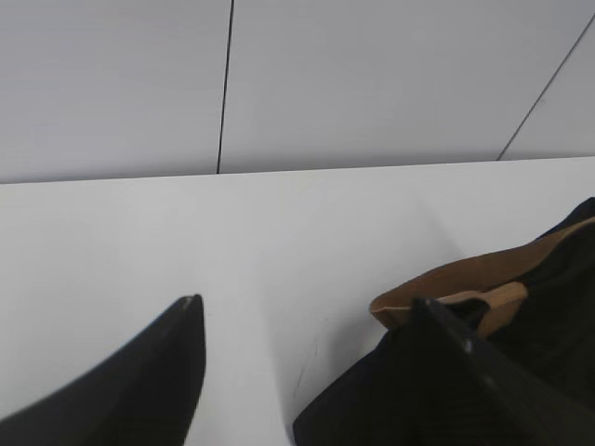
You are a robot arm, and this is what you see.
(1) Is point (41, 295) or point (496, 57) the nearer one?
Solution: Point (41, 295).
(2) Distance, point (282, 111) to point (359, 333)?
Solution: 8.4 inches.
(3) am i right that point (263, 257) is further from camera than point (229, 407)
(Y/N)
Solution: Y.
(4) How much distance lies between point (41, 295) and point (229, 407), point to point?
Solution: 6.2 inches.
